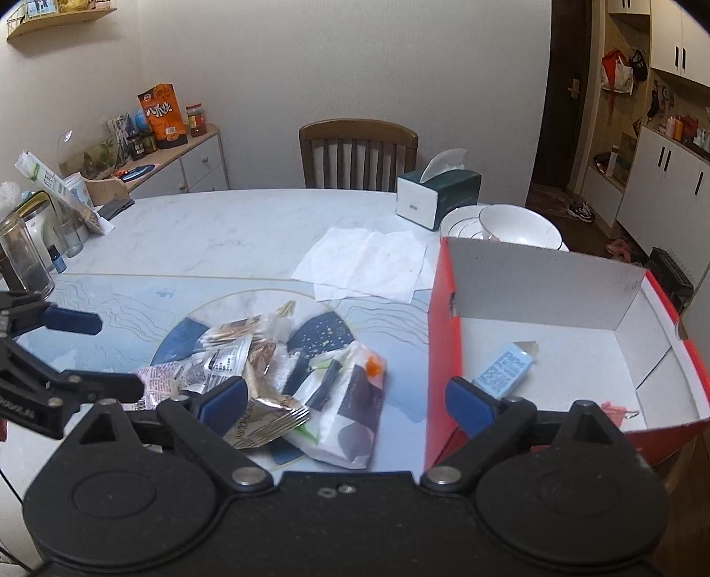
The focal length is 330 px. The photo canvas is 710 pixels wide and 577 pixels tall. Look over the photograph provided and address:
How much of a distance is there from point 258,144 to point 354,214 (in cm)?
87.8

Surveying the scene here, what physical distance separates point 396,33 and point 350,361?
1145 mm

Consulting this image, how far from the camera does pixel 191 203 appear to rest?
0.656 m

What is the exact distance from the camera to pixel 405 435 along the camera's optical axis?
0.276 m

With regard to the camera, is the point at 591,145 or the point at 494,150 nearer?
the point at 494,150

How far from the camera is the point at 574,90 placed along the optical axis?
187.7 centimetres

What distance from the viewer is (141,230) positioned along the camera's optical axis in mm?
587

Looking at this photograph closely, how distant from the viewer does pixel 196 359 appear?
31.1 cm

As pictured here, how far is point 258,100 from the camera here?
106.6 cm

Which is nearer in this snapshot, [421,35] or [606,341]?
[606,341]

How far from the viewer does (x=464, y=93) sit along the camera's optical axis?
0.963m

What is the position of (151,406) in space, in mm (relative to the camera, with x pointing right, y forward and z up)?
(-176, 247, -93)

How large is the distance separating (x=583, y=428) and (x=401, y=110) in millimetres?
1235

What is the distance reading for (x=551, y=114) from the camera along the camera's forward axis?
2092 mm

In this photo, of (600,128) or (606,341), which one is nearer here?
(606,341)

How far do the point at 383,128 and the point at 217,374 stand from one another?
105.9 cm

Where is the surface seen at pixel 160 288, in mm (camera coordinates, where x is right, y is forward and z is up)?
(-281, 439, 22)
